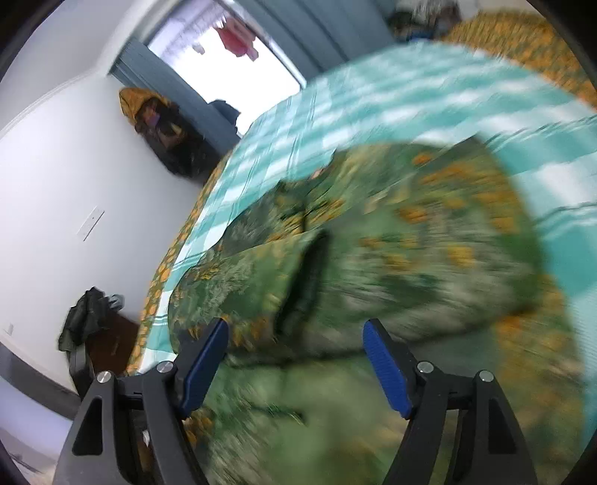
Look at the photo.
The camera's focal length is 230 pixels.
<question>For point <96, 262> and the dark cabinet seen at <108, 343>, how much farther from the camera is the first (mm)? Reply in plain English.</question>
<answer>Point <96, 262> sits 393mm further back.</answer>
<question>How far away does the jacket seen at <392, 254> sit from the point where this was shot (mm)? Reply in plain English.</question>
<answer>Somewhere near 198mm.</answer>
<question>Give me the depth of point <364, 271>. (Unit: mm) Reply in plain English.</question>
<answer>Point <364, 271> sits about 206mm away.</answer>
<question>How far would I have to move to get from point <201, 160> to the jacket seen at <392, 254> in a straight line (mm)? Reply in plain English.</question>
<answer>~2467mm</answer>
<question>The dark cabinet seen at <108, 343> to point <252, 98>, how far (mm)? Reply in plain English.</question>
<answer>Close to 2971mm.</answer>
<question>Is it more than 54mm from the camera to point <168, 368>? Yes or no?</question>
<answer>yes</answer>
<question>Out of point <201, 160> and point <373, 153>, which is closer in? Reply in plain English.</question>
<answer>Point <373, 153> sits closer.</answer>
